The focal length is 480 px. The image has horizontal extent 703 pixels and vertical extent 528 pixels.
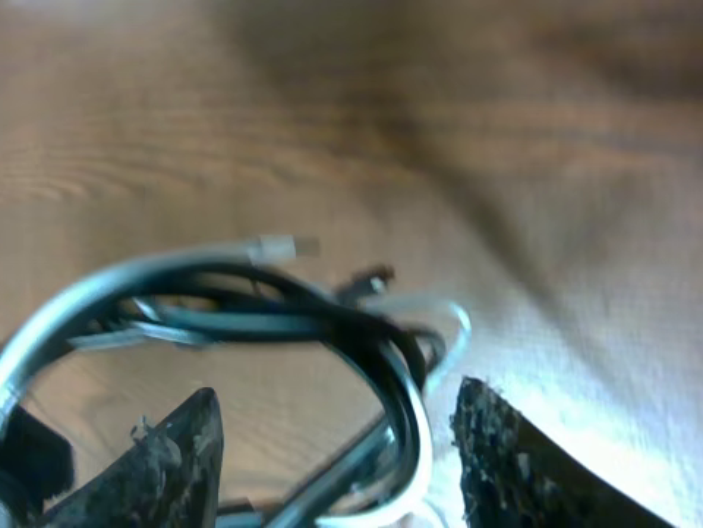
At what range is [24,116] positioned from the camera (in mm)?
518

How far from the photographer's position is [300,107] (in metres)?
0.278

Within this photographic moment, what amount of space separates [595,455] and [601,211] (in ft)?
0.323

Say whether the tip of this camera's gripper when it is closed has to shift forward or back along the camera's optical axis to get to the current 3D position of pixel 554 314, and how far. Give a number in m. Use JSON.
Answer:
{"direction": "forward", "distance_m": 0.109}

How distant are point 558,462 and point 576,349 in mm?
149

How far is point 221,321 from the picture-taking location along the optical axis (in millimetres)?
98

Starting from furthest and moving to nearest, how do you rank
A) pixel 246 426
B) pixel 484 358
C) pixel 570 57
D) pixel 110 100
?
pixel 110 100 > pixel 246 426 > pixel 484 358 > pixel 570 57

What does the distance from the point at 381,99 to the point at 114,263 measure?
11.64 inches

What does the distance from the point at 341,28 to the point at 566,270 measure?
0.560 ft

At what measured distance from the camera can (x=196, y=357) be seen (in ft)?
1.154

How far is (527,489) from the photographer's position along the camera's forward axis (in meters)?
0.068

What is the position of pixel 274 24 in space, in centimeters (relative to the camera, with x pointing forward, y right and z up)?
(28.6, -4.7, 14.6)

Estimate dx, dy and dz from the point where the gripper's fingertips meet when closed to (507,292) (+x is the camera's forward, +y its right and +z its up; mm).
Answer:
(119, 74, 22)

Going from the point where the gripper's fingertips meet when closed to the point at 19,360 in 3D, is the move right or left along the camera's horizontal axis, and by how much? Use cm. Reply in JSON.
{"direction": "left", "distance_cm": 6.3}

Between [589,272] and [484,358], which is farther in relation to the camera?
[484,358]

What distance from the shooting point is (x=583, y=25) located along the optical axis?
19.1 centimetres

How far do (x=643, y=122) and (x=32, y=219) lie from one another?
581 millimetres

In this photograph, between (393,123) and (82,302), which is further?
(393,123)

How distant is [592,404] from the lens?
0.197 m

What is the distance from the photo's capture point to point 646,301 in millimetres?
184

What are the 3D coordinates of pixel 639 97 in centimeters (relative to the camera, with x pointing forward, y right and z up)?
(18.1, 10.7, 6.2)

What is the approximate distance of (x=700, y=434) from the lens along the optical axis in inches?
6.96

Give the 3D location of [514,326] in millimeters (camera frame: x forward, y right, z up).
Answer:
(213, 72, -27)

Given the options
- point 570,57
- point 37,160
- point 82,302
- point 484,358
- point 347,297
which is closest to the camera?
point 82,302

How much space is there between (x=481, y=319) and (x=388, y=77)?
129 mm

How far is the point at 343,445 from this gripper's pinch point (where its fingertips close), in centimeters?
19.3

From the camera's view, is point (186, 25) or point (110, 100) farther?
point (110, 100)
